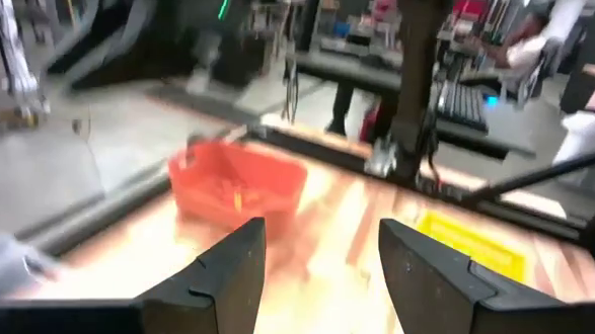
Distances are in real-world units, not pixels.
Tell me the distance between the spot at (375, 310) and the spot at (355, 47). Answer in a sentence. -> It's about 99.4 cm.
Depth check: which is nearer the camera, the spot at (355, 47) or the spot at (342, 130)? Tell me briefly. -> Closer: the spot at (355, 47)
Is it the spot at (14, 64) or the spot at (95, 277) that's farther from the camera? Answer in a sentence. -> I'd go with the spot at (14, 64).
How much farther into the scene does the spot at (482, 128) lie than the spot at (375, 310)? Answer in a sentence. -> It's 52.0 cm farther away.
